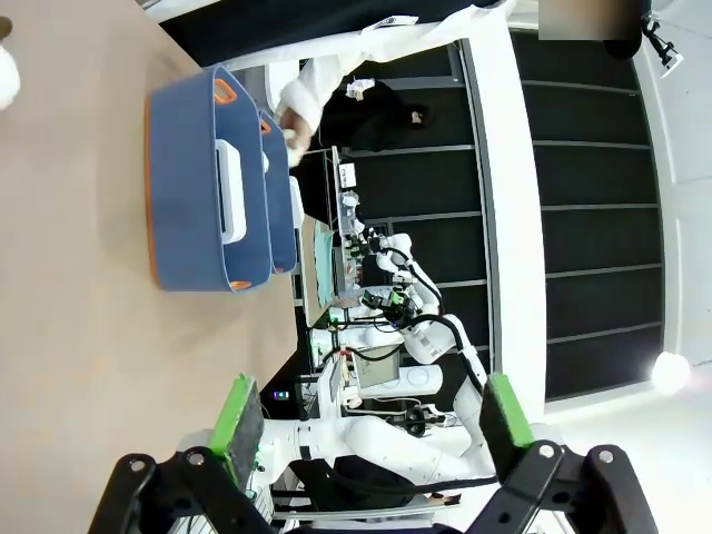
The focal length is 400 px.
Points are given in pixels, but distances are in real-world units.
[INFO] Distance (point (490, 288), point (517, 303)): 0.4 metres
[INFO] camera range to point (517, 303): 4.3 metres
[INFO] point (542, 146) camera depth: 4.1 metres
[INFO] point (490, 288) observed depth: 4.6 metres
[INFO] measured depth of point (699, 402): 3.2 metres
[INFO] lens-to-point (559, 142) distance: 4.1 metres
[INFO] range to point (605, 404): 4.0 metres
[INFO] point (699, 402)–point (516, 154) distance: 3.6 metres
